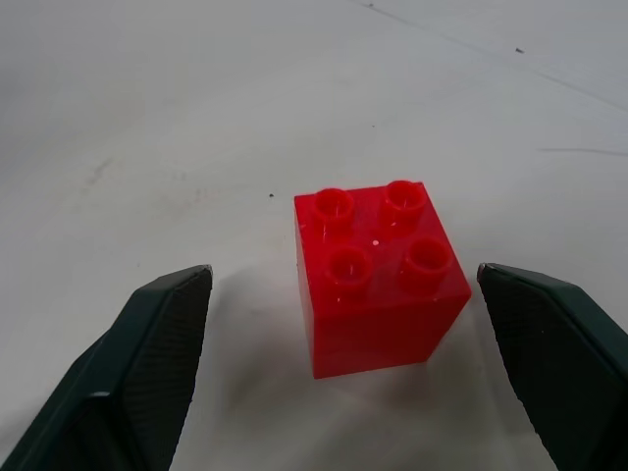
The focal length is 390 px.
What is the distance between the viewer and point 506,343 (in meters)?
0.085

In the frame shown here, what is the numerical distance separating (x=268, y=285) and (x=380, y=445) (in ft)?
0.171

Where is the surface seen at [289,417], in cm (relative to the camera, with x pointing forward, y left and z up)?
(9.5, 0.5, -4.5)

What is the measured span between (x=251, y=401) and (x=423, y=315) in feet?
0.156

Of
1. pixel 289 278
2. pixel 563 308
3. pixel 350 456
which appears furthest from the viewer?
pixel 289 278

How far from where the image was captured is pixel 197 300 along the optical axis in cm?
8.8

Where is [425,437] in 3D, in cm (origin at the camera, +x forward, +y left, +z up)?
(9.3, -2.8, -4.9)

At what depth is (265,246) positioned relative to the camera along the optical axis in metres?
0.126

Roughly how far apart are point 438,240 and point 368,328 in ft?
0.080

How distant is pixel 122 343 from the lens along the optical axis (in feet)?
0.201

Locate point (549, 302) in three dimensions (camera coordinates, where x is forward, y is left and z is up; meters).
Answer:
(0.071, -0.044, -0.012)

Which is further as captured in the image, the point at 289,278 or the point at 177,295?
the point at 289,278

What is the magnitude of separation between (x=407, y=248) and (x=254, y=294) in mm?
51

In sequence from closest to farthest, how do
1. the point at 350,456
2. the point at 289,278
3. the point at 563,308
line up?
the point at 563,308
the point at 350,456
the point at 289,278

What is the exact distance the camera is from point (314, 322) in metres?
0.081

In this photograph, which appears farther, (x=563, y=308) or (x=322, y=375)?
(x=322, y=375)

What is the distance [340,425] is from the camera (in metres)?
0.094

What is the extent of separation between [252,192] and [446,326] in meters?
0.083

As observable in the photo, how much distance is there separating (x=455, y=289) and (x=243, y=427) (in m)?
0.059

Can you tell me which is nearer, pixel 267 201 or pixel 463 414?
pixel 463 414

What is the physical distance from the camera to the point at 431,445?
0.299ft

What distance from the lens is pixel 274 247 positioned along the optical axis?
126 mm

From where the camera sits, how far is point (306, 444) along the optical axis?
0.091 meters
